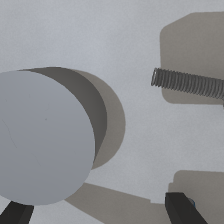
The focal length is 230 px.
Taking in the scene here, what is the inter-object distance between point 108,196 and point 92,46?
7.7 cm

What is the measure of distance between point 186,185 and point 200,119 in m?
0.03

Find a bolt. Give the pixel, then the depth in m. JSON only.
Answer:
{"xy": [210, 88], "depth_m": 0.091}

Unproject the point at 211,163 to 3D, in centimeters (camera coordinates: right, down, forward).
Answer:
(4.7, 2.4, 11.1)

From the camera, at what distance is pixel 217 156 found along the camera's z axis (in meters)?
0.11

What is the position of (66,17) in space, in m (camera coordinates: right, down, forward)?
(-0.021, -0.043, 0.103)

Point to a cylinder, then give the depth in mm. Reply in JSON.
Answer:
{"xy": [33, 133], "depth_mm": 81}

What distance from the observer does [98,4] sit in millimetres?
100

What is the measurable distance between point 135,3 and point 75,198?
101mm

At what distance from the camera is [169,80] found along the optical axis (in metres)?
0.09

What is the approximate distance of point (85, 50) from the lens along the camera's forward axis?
0.345 ft

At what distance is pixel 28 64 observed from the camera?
0.11 meters

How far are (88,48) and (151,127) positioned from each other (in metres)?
0.05

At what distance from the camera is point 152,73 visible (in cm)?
10.4

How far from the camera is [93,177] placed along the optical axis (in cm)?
11.9

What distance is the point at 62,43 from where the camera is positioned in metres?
0.11
